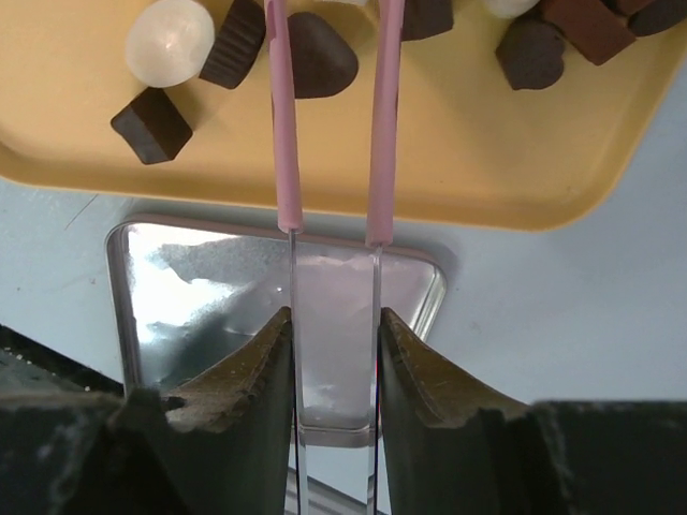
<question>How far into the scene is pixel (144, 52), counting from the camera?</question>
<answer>6.9 inches.</answer>
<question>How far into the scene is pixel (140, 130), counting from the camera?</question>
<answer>7.2 inches.</answer>
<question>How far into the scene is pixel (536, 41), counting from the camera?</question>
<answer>7.0 inches.</answer>
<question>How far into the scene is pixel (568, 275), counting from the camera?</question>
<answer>10.9 inches.</answer>
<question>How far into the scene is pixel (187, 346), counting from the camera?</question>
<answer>11.6 inches.</answer>
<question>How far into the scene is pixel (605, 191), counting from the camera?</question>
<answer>9.0 inches.</answer>
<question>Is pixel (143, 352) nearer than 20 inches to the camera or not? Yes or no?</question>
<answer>Yes.</answer>
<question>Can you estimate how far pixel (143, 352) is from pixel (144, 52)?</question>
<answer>7.6 inches.</answer>
